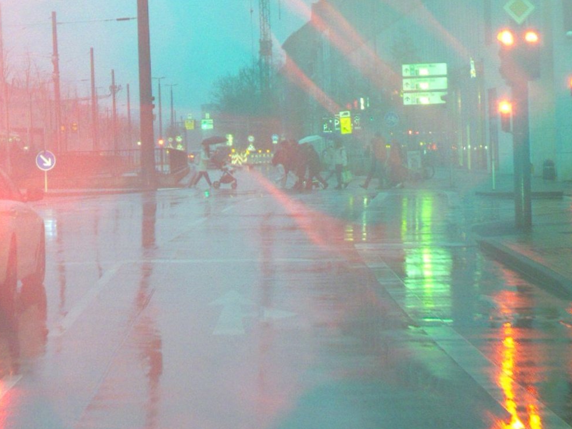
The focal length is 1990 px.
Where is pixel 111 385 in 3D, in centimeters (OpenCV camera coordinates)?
(-163, 158, 1852)

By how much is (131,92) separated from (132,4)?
8.93ft

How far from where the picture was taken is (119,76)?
204 feet

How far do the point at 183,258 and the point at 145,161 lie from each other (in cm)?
322

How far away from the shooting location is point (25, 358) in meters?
18.7

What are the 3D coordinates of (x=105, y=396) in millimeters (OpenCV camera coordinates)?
(-1683, 1683, 18554)

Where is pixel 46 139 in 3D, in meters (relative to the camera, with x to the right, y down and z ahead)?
(-7.47, -2.33, 61.94)

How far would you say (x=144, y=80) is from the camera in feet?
203

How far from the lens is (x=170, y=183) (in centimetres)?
6230

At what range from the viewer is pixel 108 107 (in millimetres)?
62183

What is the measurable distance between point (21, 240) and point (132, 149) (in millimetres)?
43817

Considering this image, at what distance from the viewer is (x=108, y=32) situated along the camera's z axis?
6194 centimetres

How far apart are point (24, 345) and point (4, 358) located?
0.22m

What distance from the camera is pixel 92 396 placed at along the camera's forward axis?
1853 centimetres

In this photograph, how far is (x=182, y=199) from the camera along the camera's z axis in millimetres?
62404

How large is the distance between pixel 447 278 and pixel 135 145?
2106 cm

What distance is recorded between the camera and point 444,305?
7931 centimetres

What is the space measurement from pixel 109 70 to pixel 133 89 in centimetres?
96
